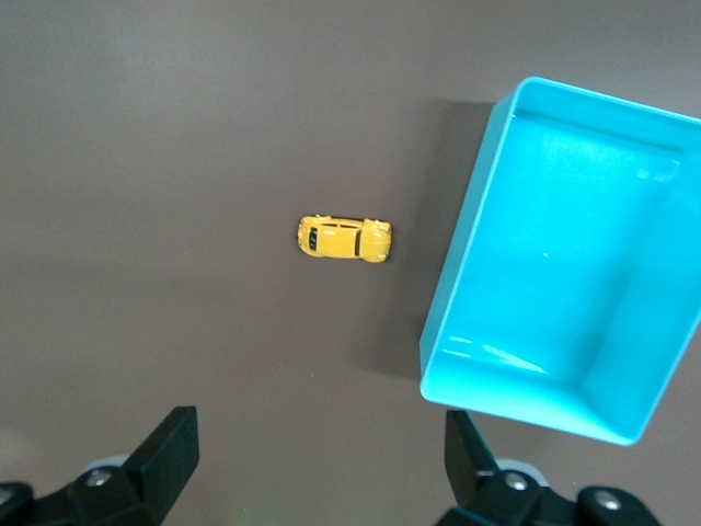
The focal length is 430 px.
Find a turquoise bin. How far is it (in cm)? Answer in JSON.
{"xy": [565, 307], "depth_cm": 51.4}
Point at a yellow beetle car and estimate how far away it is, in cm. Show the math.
Pixel: (324, 236)
Opposite edges: (298, 235), (390, 242)
Span in pixels = sqrt((390 - 298)^2 + (242 - 235)^2) = 92 px
Actual span ≈ 10.4 cm
Distance from the camera = focal length * actual span / span in pixels = 430 * 10.4 / 92 = 48.6 cm
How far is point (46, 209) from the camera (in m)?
0.497
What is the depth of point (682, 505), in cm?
58.3
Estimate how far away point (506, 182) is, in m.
0.476
